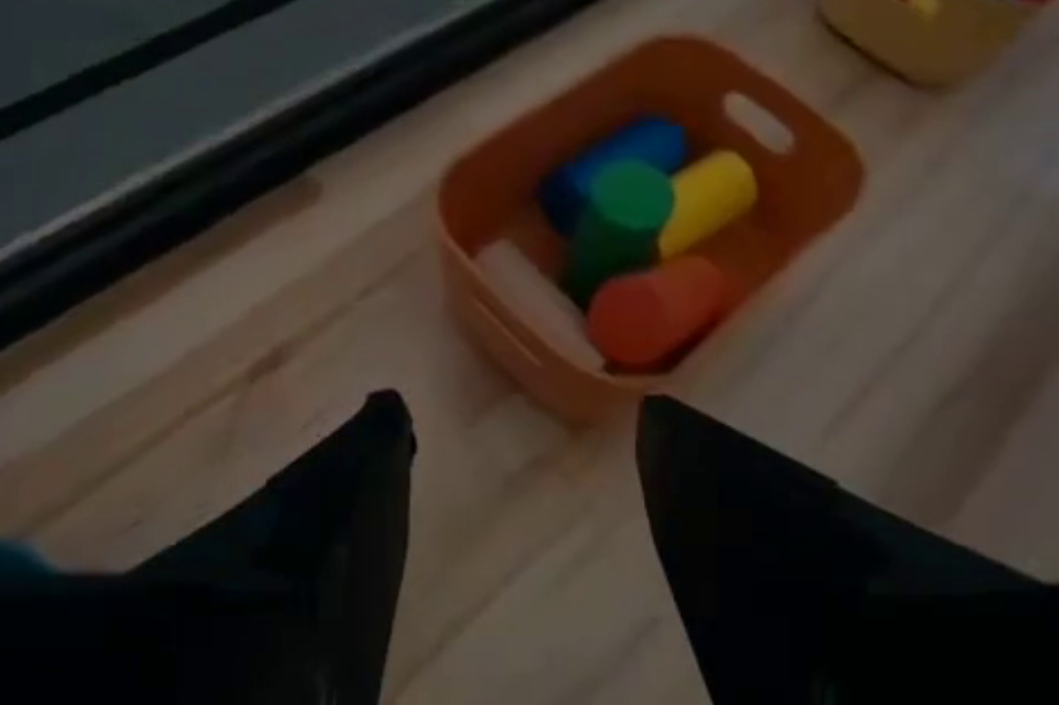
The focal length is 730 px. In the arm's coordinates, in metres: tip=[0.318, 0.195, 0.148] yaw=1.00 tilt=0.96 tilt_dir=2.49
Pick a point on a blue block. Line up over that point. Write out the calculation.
Blue block: at (652, 143)
Going straight down, the gripper lands at: (448, 632)
Gap right in the image ≈ 0.077 m
Gap up in the image ≈ 0.181 m
Image right, in the arm's axes = (cos(yaw), sin(yaw)) = (cos(1.00), sin(1.00)) = (0.540, 0.841)
Image up, in the arm's axes = (-sin(yaw), cos(yaw)) = (-0.841, 0.540)
Move = gap right × image right + gap up × image up = 0.077 × (0.540, 0.841) + 0.181 × (-0.841, 0.540) = (-0.111, 0.162) m
Goal = tip + move = (0.318, 0.195) + (-0.111, 0.162) = (0.207, 0.357) m
Length of the move = √((-0.111)² + 0.162²) = 0.196 m
Lined up before moving (within 0.02 m)? 0.196 ≥ 0.02, so no
